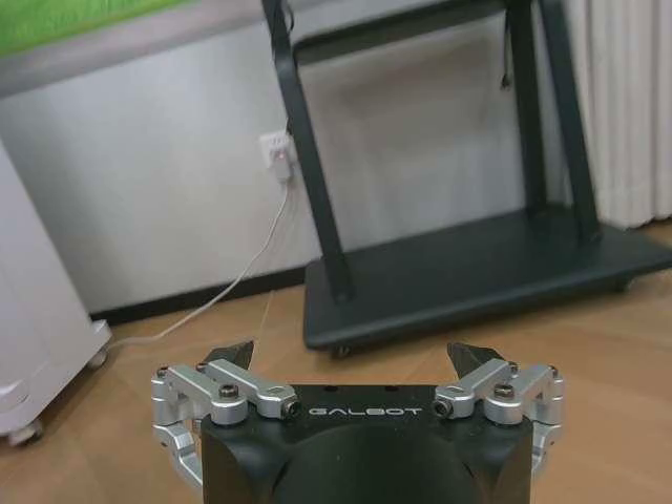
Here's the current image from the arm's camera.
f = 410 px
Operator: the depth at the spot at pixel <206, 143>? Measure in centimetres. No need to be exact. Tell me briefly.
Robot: About 109 cm from the camera.
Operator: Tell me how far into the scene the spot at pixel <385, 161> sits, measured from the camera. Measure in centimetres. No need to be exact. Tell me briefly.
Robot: Looks like 110 cm.
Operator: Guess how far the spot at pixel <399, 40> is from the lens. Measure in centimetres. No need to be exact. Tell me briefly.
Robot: Approximately 92 cm.
